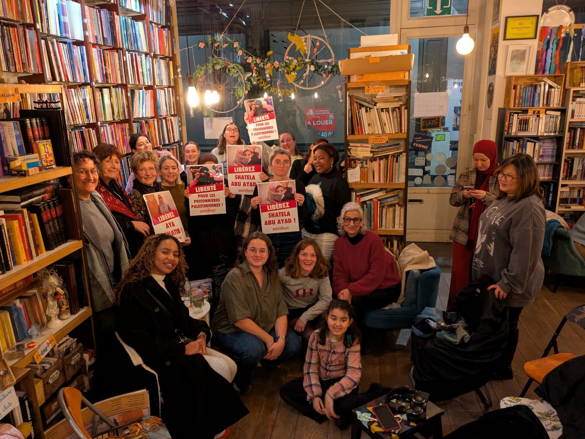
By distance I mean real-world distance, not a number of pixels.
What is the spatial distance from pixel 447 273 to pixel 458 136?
1.96 m

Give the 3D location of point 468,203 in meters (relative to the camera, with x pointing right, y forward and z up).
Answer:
(1.61, 4.14, 0.15)

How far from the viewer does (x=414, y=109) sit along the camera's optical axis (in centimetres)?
604

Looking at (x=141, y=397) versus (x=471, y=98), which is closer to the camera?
(x=141, y=397)

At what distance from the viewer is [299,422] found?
2885 millimetres

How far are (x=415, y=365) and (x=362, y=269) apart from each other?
835mm

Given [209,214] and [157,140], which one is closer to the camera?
[209,214]

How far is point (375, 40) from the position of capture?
4.35m

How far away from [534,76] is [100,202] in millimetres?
4826

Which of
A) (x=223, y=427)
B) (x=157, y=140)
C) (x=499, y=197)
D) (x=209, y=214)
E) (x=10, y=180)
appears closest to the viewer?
(x=10, y=180)

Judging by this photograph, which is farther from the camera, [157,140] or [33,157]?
[157,140]

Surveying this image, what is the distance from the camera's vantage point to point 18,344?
227cm

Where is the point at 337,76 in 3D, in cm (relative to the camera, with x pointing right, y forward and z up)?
(59, 598, 190)

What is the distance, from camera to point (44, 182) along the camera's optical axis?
258 centimetres

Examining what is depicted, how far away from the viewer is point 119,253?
9.93 feet

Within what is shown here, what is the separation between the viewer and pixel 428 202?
622 centimetres

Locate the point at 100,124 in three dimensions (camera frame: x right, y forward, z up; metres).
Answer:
(-1.95, 4.52, 0.96)

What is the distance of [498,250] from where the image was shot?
3035 millimetres

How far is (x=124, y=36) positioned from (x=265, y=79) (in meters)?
1.89

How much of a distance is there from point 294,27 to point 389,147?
2686mm

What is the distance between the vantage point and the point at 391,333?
3995 millimetres

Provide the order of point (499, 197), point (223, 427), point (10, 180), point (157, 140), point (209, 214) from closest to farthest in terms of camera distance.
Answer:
point (10, 180)
point (223, 427)
point (499, 197)
point (209, 214)
point (157, 140)

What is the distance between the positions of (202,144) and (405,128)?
3.41m
